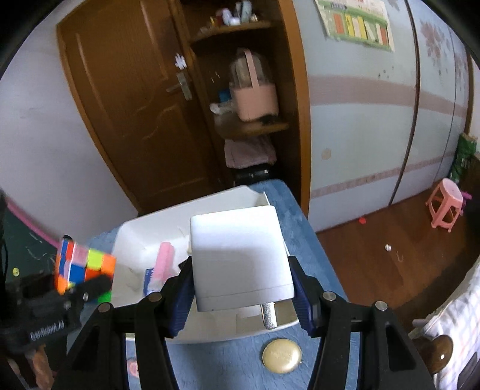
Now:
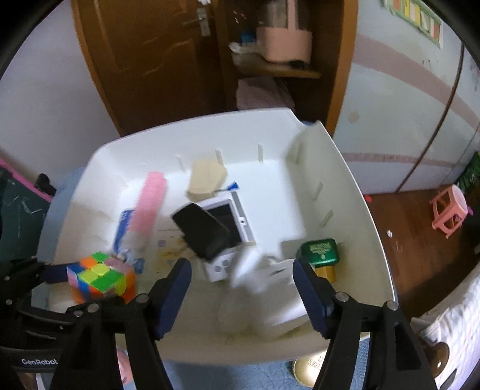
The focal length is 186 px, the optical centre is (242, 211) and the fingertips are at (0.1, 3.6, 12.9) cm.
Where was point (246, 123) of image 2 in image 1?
[219, 202]
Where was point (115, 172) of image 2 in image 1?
[137, 241]
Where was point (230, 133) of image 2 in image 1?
[209, 209]
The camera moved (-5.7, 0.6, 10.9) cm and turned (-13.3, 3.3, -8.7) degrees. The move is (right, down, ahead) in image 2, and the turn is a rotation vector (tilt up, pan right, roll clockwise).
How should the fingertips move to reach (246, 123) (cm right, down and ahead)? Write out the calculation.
In image 1: (219, 202)
Lens distortion: small
Corrected for the turn = (219, 202) rotated by (13.3, -3.3, 8.7) degrees = (212, 153)
Parallax in x = 212 − 246 = -34 px
Pixels from centre = 212 − 242 = -30 px
Depth = (focal length × move right − pixels from centre × move ahead) / parallax = (186 × (-5.7) − (-30) × 10.9) / (-34) = (-1060.2 − (-327)) / (-34) = -733.2 / (-34) = 21.6 cm
Right of the camera ≈ 0.5 cm
Down from the camera ≈ -11.2 cm
From the fingertips = (right, down, depth) − fingertips = (0.5, -11.2, 21.6) − (0.1, 3.6, 12.9) = (0.4, -14.8, 8.7) cm
If I closed now, would that point be between the fingertips? no
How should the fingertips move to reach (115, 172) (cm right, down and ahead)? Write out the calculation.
In image 1: (137, 241)
Lens distortion: too large to triangulate
Estimated depth ≈ 23.3 cm
Right of the camera ≈ -19.6 cm
Down from the camera ≈ -6.2 cm
From the fingertips = (right, down, depth) − fingertips = (-19.6, -6.2, 23.3) − (0.1, 3.6, 12.9) = (-19.7, -9.8, 10.4) cm
If I closed now, would that point be between the fingertips? no
